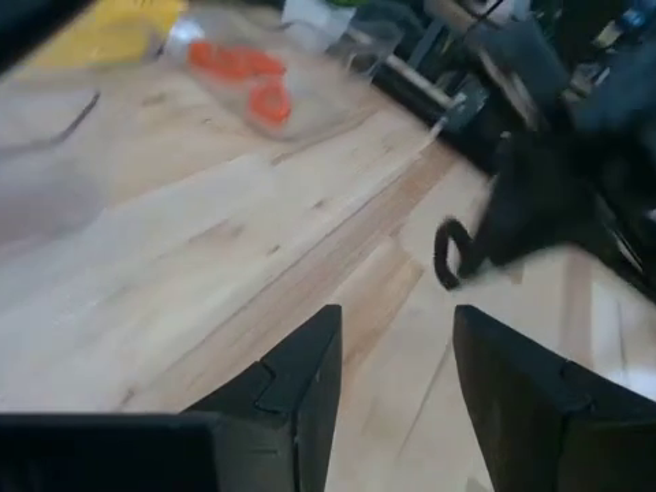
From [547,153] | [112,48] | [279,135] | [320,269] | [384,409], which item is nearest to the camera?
[547,153]

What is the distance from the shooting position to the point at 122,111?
1.135 ft

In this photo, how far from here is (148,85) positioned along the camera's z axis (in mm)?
385

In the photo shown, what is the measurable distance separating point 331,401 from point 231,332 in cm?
17.5

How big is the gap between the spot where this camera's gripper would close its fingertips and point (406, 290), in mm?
246

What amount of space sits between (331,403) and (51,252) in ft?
0.692

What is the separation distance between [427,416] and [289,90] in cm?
37.7

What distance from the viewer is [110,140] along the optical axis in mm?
318

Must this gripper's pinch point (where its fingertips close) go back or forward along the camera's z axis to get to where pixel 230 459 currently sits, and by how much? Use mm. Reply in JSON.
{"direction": "back", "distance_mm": 69}

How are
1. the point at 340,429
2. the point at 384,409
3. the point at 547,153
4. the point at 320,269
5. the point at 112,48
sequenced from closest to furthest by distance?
the point at 547,153 < the point at 340,429 < the point at 384,409 < the point at 320,269 < the point at 112,48

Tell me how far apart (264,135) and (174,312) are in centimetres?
21.9

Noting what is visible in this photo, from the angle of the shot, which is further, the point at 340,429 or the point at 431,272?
the point at 431,272

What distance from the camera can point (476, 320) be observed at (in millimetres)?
93

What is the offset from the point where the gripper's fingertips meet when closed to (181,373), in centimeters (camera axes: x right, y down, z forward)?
(-9.1, 4.3, 11.7)

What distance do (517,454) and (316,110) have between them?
47.2 centimetres

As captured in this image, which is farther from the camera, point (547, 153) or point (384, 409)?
point (384, 409)

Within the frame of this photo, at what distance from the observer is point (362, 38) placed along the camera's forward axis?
2.342 ft

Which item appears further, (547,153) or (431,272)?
(431,272)

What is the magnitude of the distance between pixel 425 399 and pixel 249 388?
0.241 m

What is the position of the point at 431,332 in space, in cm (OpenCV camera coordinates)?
(7.8, 6.6, 32.9)

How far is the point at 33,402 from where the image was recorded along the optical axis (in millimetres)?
189

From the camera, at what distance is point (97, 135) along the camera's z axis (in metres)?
0.315

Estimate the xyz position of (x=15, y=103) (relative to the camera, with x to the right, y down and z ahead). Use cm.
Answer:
(-20.2, -9.3, 30.2)

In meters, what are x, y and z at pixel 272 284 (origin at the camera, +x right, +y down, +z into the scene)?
(-0.035, 0.026, 0.292)

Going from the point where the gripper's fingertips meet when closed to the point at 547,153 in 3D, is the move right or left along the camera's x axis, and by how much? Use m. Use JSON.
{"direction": "right", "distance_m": 0.094}

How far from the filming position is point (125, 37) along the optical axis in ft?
1.183

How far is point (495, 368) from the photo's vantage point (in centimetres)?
7.9
